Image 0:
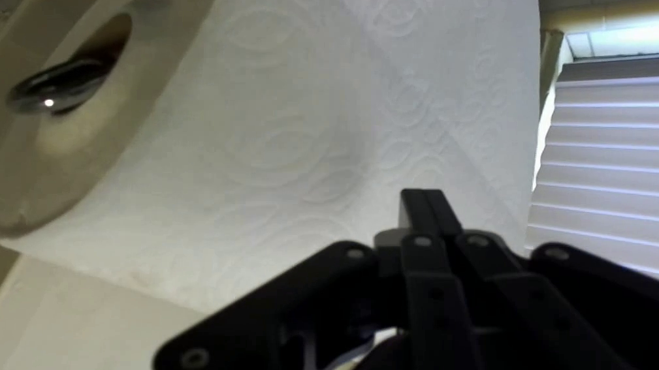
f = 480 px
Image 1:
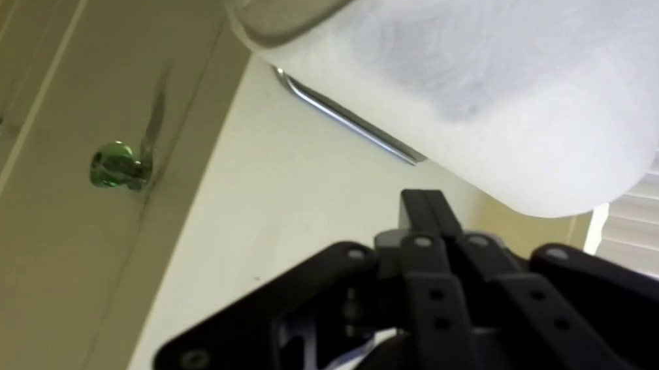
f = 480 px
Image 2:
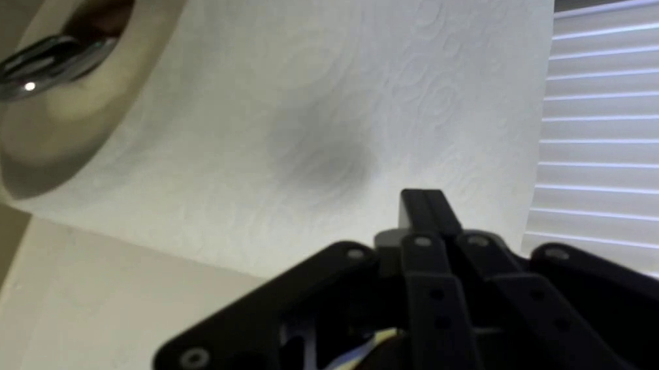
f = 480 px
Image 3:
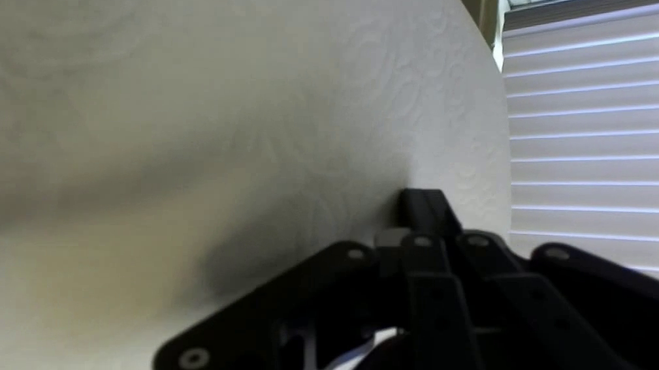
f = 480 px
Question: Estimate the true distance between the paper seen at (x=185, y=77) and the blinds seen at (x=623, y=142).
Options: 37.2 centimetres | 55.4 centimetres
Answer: 37.2 centimetres

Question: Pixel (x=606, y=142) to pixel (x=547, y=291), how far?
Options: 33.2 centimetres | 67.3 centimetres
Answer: 33.2 centimetres

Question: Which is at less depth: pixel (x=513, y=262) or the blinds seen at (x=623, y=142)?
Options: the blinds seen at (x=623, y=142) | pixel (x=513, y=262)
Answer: pixel (x=513, y=262)

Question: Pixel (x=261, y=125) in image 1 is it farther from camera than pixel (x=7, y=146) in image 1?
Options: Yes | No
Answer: No

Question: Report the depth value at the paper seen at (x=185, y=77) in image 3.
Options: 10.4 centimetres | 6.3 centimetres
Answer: 10.4 centimetres

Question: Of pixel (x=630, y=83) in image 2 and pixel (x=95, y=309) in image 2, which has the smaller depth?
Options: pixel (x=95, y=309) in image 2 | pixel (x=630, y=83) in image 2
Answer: pixel (x=95, y=309) in image 2

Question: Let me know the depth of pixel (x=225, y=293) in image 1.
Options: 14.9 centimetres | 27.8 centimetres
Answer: 27.8 centimetres

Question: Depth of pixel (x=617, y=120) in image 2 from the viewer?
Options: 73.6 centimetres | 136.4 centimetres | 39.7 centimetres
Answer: 39.7 centimetres

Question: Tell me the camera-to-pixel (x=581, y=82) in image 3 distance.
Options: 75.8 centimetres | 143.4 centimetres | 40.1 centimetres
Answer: 40.1 centimetres

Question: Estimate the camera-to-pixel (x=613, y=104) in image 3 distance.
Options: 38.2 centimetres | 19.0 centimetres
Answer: 38.2 centimetres

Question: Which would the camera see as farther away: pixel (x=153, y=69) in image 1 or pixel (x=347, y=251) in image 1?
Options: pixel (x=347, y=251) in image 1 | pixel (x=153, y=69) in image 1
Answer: pixel (x=153, y=69) in image 1

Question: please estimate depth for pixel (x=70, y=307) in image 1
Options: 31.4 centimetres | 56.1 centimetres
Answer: 31.4 centimetres

